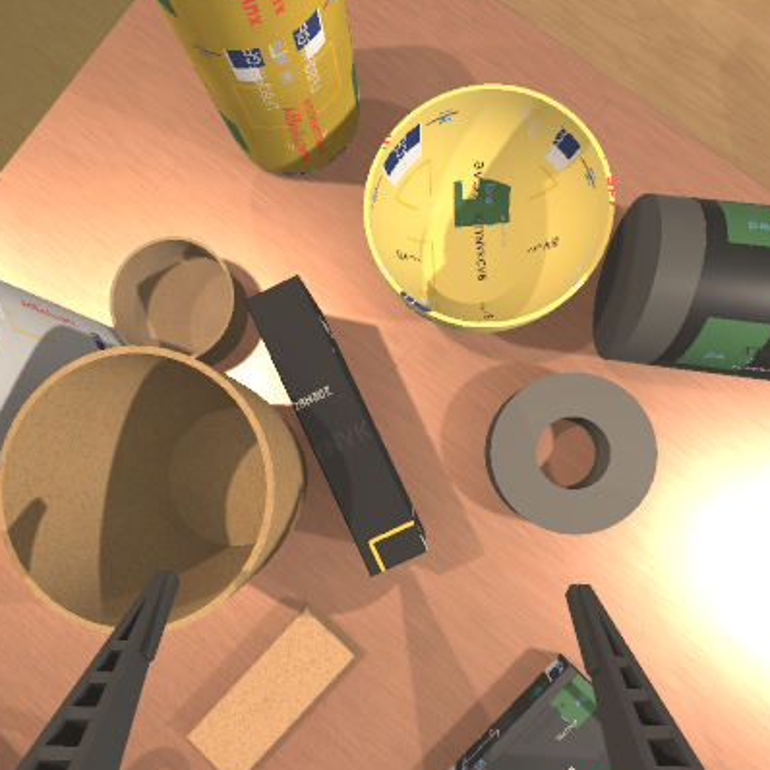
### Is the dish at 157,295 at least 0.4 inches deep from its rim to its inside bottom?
yes

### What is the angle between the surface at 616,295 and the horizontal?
approx. 90 degrees

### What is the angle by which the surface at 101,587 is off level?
approx. 88 degrees

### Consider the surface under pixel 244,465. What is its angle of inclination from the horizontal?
approx. 0 degrees

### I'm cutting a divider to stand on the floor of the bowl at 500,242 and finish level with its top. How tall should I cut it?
approx. 1.8 inches

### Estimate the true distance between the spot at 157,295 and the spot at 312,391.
approx. 4.7 inches

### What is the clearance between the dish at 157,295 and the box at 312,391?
approx. 0.7 inches

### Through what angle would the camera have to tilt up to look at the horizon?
approx. 82 degrees

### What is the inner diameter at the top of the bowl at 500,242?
approx. 3.7 inches

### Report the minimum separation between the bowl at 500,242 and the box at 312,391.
approx. 1.2 inches

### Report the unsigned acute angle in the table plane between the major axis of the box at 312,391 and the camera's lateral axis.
approx. 65 degrees

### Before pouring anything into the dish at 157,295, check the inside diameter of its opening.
approx. 2.2 inches

